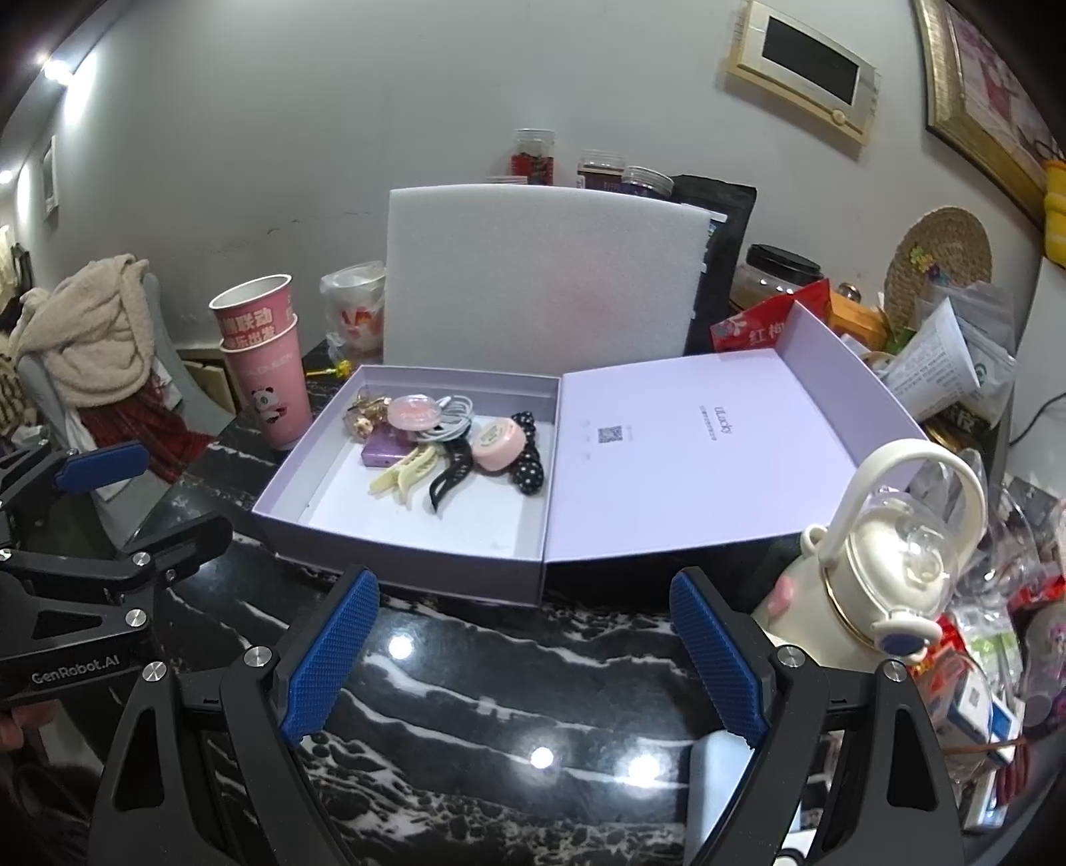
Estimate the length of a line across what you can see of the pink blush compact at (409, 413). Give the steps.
True span ≈ 5.0 cm
Edges: (387, 413), (440, 413)
Span in the image = 440 − 387 = 53 px
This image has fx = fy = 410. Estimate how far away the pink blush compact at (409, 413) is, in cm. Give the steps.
Distance = focal length × true span / span in the image = 410 × 5.0 / 53 = 38.7 cm
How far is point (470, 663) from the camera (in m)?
0.244
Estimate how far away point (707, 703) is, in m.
0.217
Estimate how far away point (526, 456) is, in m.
0.363
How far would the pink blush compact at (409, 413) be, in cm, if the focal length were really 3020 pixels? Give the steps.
Distance = focal length × true span / span in the image = 3020 × 5.0 / 53 = 284.9 cm
